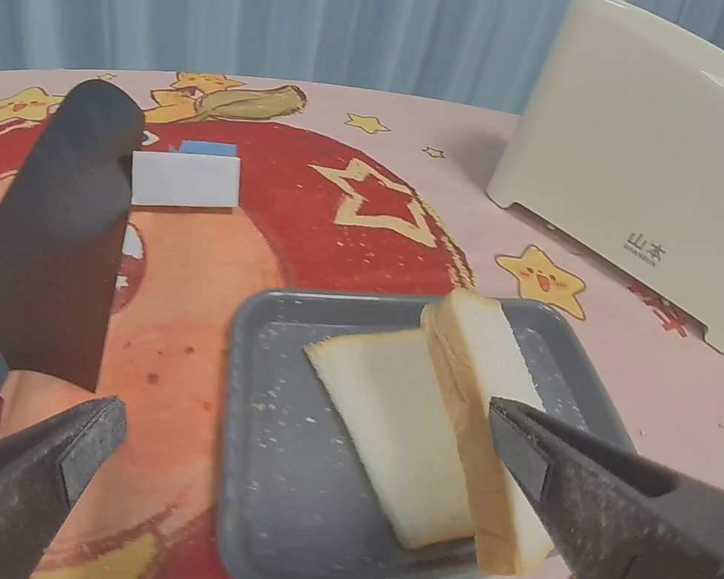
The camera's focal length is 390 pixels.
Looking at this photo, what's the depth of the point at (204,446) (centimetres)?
11.7
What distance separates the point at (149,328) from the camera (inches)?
5.5
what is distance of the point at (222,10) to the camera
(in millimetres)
654
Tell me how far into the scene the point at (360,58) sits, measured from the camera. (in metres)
0.833
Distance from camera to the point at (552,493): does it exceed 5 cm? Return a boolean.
true
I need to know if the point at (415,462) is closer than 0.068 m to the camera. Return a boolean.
false
